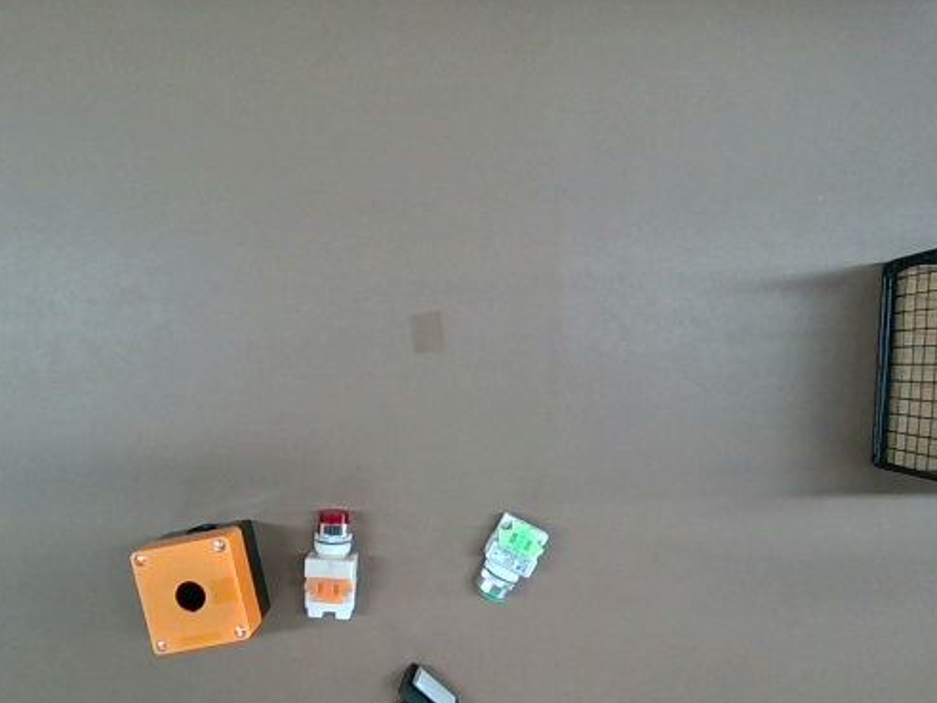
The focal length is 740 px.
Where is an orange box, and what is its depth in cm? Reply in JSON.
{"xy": [200, 578], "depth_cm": 51.8}
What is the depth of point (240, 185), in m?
0.544
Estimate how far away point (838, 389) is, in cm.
56.8
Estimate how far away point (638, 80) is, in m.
0.537
